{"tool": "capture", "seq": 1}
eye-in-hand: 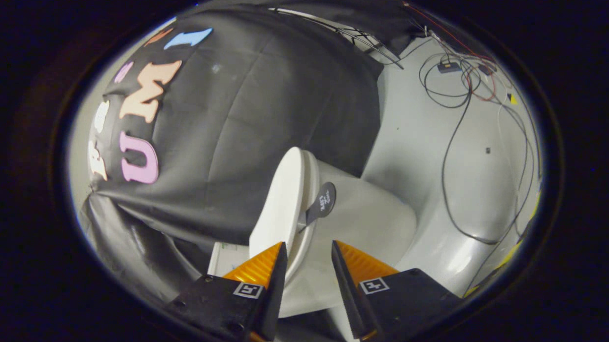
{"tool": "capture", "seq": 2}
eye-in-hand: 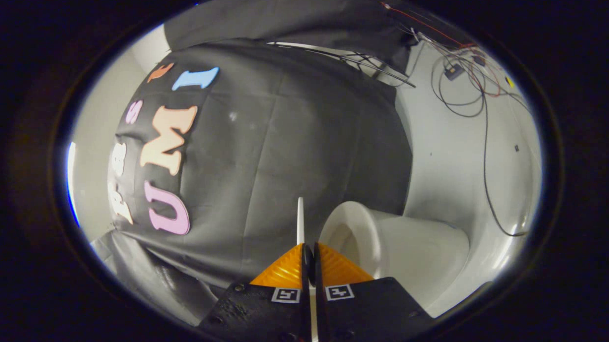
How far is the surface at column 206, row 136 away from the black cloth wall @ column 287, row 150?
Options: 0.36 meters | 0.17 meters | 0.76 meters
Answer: 0.36 meters
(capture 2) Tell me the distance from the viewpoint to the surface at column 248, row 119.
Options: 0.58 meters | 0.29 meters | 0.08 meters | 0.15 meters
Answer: 0.58 meters
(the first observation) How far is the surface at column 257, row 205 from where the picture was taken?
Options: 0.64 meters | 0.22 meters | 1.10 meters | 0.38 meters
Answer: 0.64 meters
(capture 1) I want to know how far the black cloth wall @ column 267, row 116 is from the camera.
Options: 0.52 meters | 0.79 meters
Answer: 0.52 meters
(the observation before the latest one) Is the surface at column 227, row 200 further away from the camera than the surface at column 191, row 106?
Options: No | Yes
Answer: Yes
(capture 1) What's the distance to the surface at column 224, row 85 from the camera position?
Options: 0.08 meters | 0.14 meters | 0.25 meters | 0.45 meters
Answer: 0.45 meters
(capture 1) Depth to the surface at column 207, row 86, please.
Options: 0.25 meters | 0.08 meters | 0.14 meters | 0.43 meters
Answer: 0.43 meters
